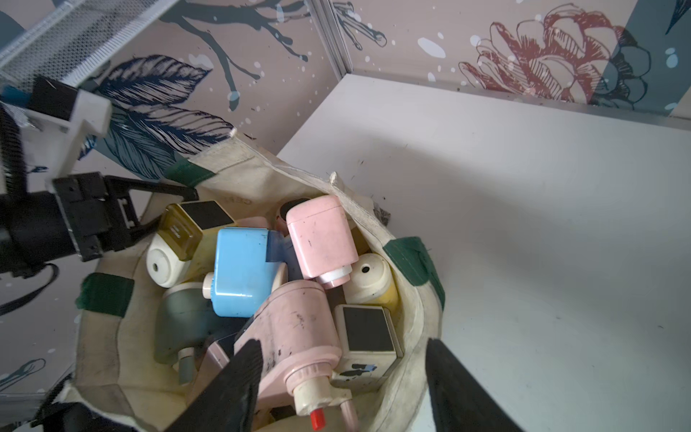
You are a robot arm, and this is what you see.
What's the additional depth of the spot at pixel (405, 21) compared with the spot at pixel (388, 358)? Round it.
0.32 m.
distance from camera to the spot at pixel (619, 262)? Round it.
0.27 m.
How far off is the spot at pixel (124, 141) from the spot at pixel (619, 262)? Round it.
0.77 m.
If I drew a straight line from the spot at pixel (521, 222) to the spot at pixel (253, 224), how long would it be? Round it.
0.35 m.
